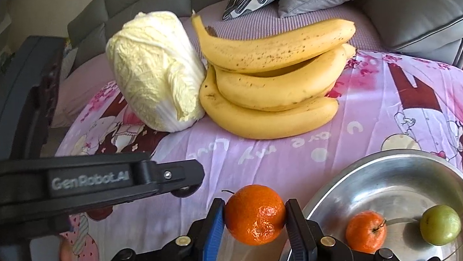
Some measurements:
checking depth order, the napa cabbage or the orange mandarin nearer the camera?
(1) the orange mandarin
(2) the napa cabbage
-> (1) the orange mandarin
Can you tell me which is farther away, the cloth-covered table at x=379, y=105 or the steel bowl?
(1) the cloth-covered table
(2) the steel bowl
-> (1) the cloth-covered table
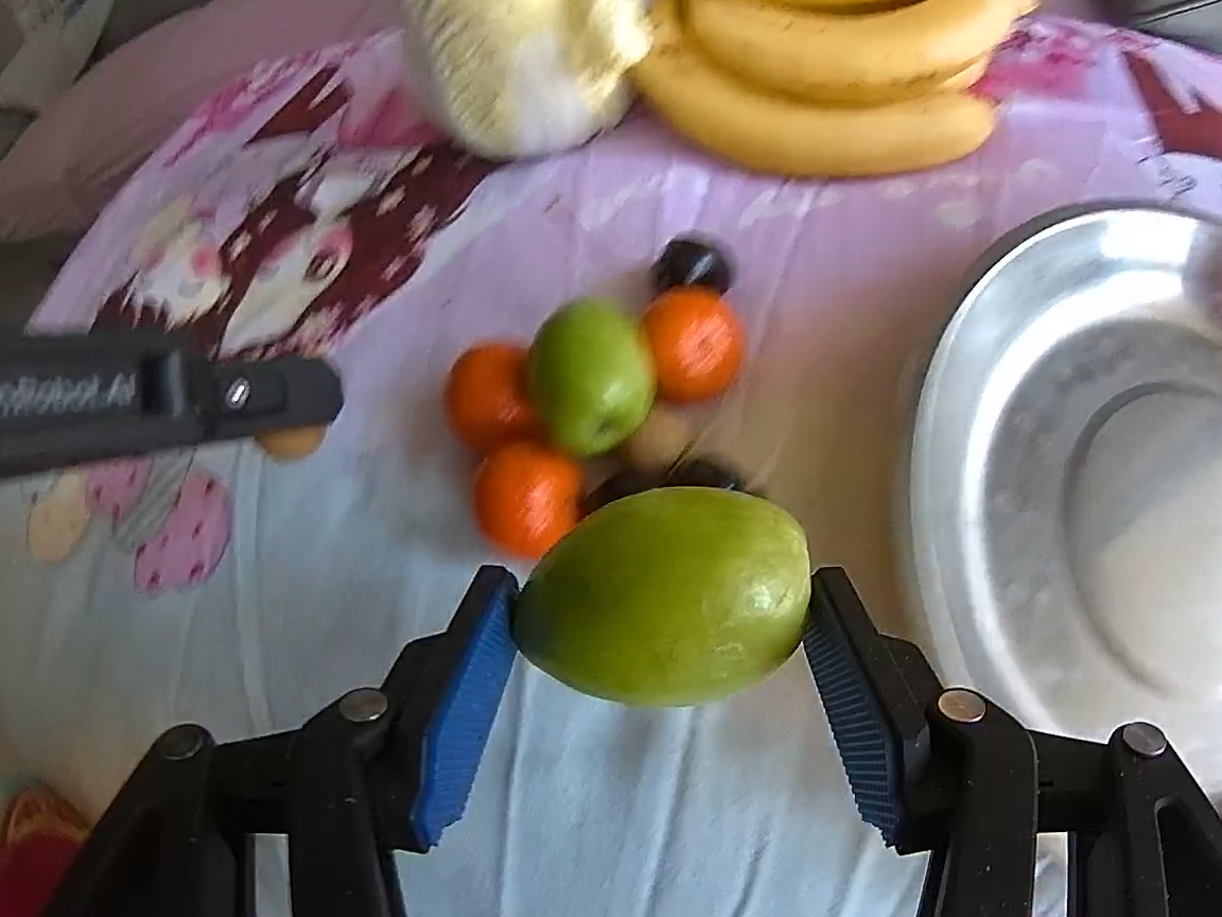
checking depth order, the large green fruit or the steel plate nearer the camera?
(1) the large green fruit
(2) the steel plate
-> (1) the large green fruit
